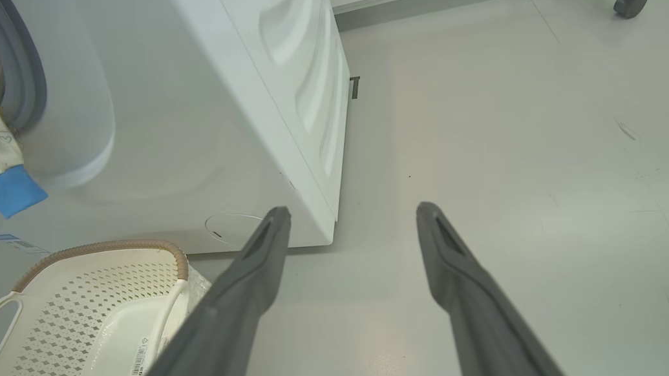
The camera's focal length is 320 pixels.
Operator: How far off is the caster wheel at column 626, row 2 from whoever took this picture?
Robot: Around 55.8 centimetres.
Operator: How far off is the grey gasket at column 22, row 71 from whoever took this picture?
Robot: Around 26.6 centimetres.
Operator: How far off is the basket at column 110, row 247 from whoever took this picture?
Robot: Around 42.4 centimetres.
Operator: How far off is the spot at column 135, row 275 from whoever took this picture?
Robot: Around 47.5 centimetres.
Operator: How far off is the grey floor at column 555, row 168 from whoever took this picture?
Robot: Around 45.2 centimetres.
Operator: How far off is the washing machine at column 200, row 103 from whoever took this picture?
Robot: Around 25.7 centimetres.
